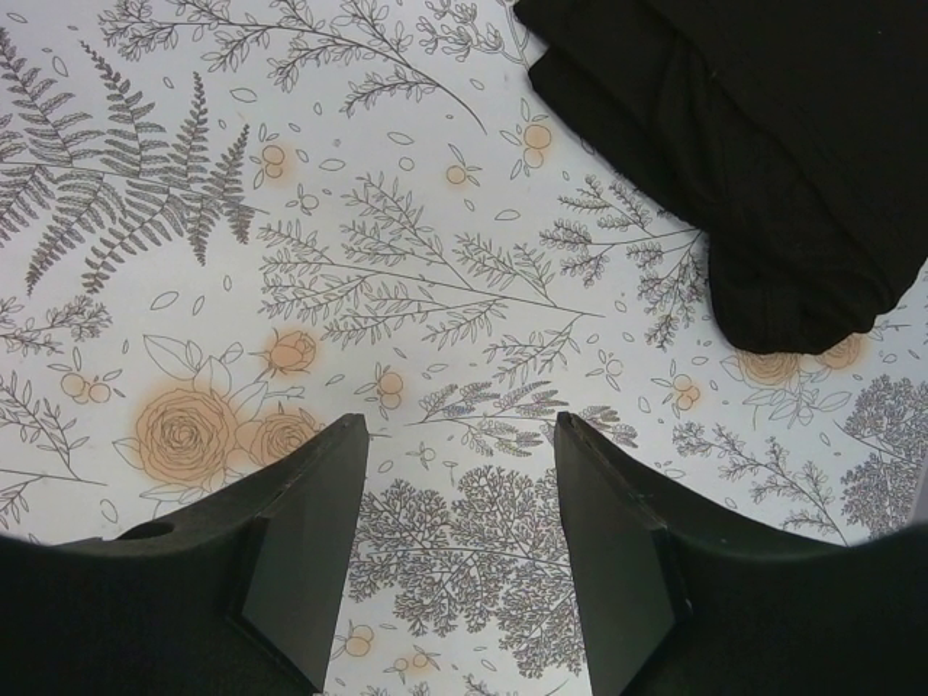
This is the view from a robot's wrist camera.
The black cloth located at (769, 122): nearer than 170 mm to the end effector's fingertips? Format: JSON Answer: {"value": false}
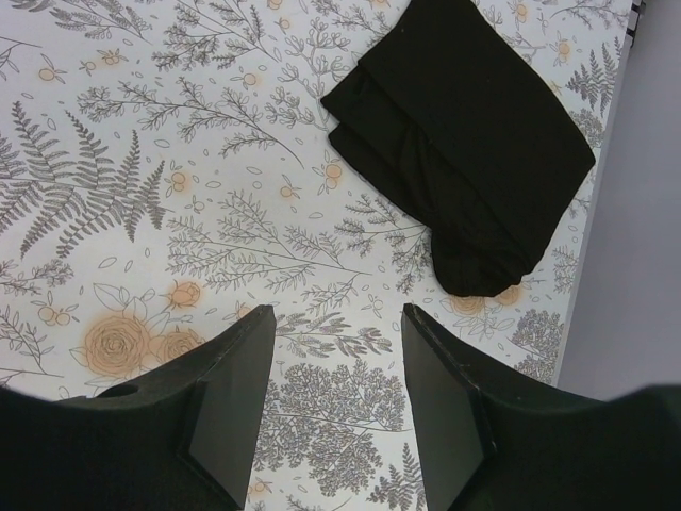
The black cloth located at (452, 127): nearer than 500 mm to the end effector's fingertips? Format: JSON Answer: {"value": true}
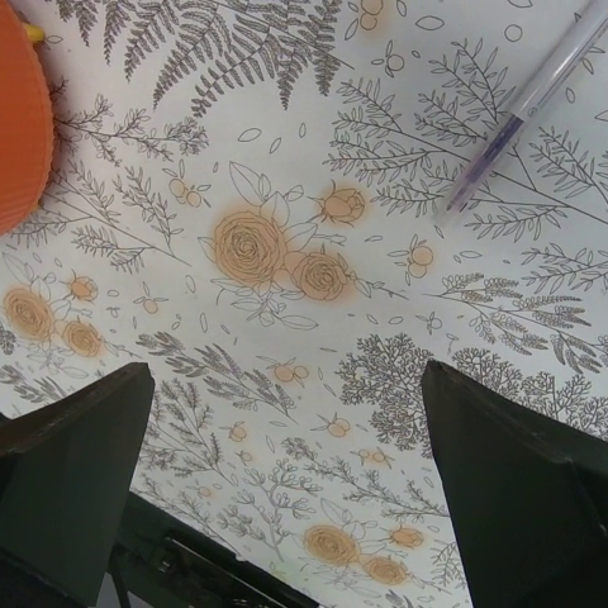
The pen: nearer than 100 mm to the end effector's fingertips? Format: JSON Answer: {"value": false}
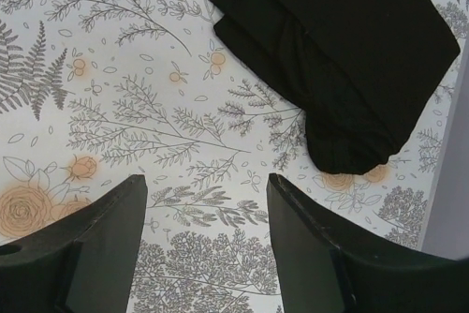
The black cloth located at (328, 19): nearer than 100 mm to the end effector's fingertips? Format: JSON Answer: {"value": false}
